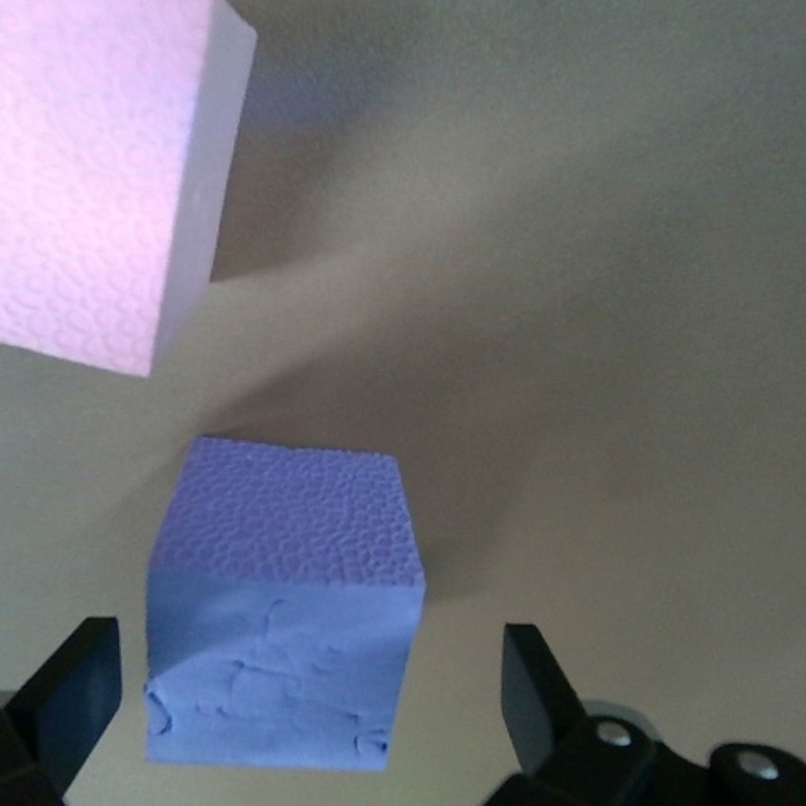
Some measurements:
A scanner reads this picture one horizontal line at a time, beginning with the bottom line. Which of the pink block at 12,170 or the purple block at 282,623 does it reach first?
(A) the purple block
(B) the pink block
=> (A) the purple block
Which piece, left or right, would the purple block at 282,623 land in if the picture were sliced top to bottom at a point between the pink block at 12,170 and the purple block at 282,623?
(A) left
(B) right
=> (B) right
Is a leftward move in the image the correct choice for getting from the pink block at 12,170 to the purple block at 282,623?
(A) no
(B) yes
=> (A) no
